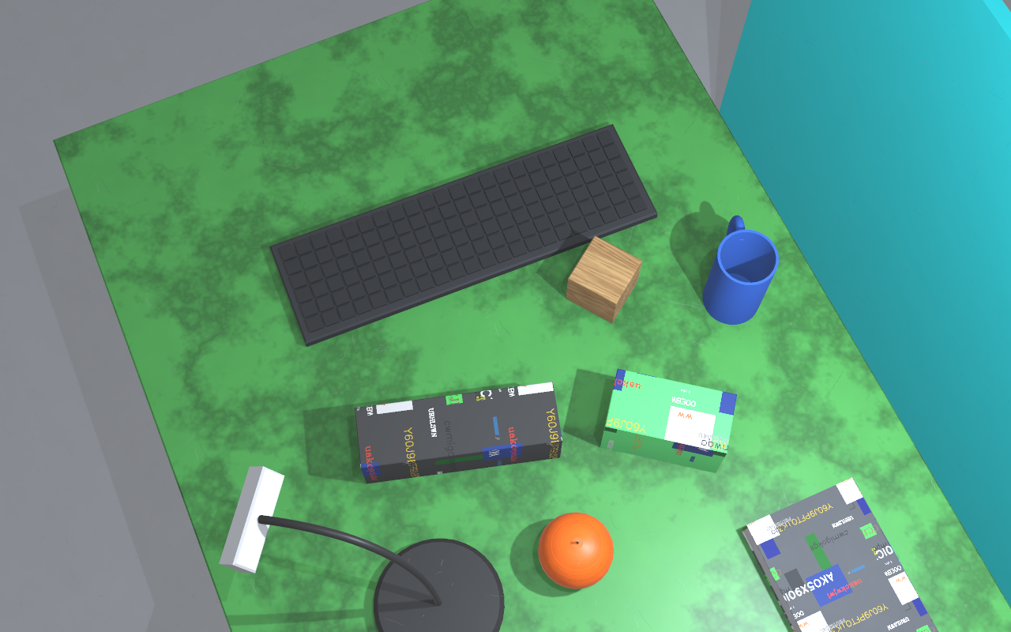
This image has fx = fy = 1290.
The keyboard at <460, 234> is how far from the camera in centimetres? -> 150 cm
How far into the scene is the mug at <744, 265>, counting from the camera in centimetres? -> 147 cm
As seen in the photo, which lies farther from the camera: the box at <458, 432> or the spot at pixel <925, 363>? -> the spot at pixel <925, 363>
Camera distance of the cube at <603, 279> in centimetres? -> 143 cm
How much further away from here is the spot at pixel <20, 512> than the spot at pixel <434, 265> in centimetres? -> 64 cm
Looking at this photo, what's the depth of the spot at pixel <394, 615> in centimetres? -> 133 cm
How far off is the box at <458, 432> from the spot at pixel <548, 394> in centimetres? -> 10 cm
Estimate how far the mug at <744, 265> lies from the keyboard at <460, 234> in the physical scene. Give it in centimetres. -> 33 cm
